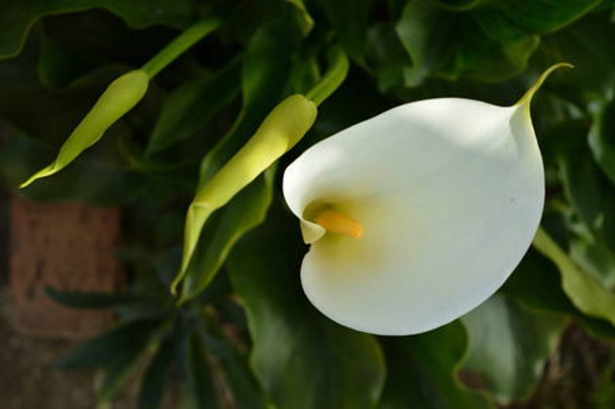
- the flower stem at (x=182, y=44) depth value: 497 mm
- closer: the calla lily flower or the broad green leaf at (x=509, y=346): the calla lily flower
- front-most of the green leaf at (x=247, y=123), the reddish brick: the green leaf
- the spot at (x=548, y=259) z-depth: 618 mm
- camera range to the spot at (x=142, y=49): 625 mm
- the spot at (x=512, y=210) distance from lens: 422 mm
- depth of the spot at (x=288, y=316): 590 mm
